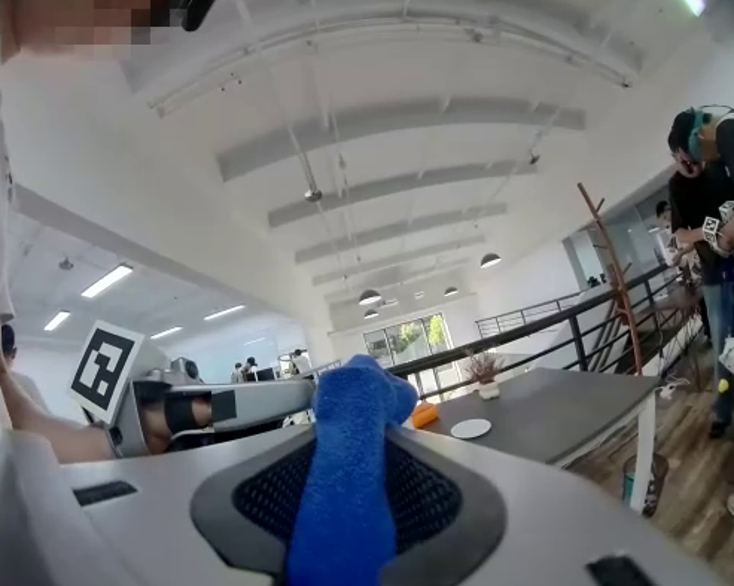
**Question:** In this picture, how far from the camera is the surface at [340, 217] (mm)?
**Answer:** 4399 mm

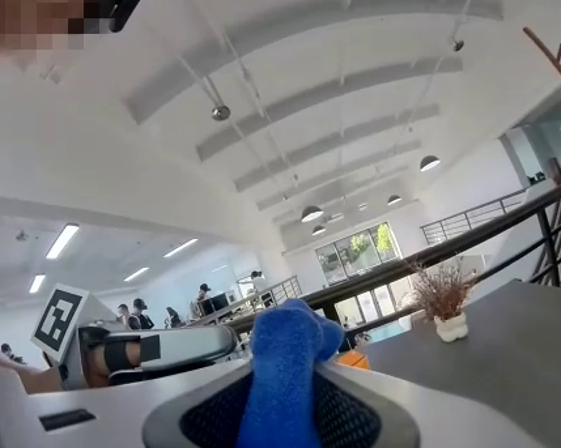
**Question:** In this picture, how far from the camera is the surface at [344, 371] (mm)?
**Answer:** 71 mm

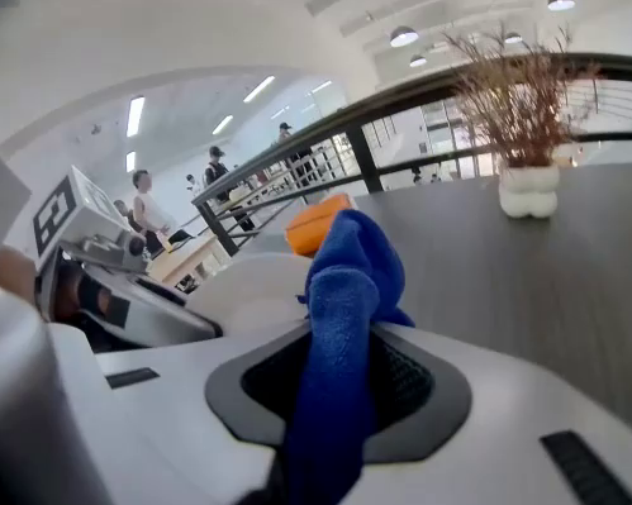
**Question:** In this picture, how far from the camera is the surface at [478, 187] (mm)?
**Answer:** 310 mm

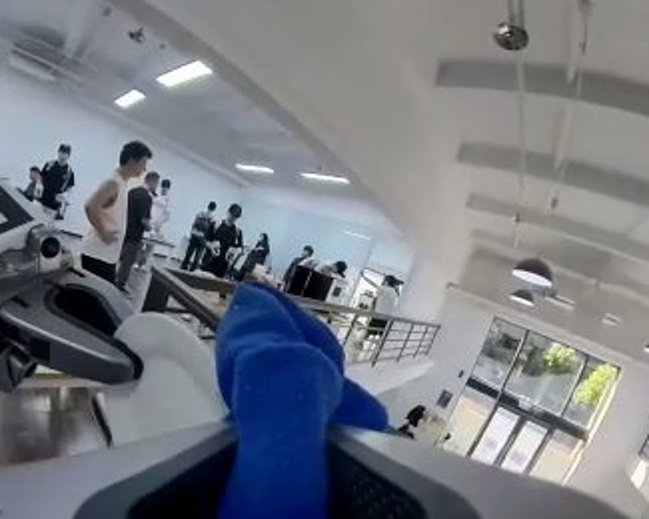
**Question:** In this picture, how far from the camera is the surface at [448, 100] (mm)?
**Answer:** 3295 mm

